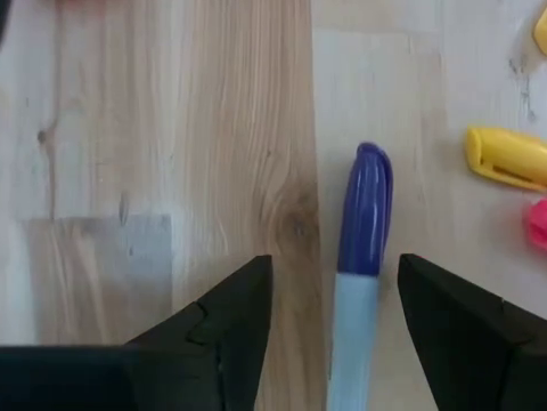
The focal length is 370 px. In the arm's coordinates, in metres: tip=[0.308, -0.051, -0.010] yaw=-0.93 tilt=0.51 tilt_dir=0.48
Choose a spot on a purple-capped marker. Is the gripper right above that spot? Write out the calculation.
Purple-capped marker: at (367, 204)
Spot straight below the gripper: (339, 273)
Gap right in the image ≈ 0.006 m
Gap up in the image ≈ 0.019 m
Image right, in the arm's axes = (cos(yaw), sin(yaw)) = (cos(-0.93), sin(-0.93)) = (0.598, -0.802)
Image up, in the arm's axes = (-sin(yaw), cos(yaw)) = (0.802, 0.598)
Move = gap right · image right + gap up · image up = 0.006 · (0.598, -0.802) + 0.019 · (0.802, 0.598) = (0.019, 0.007) m
New position = tip + move = (0.308, -0.051) + (0.019, 0.007) = (0.327, -0.044) m
Length of the move = √(0.019² + 0.007²) = 0.02025 m
Lined up (within 0.02 m)? 0.02025 ≥ 0.02, so no
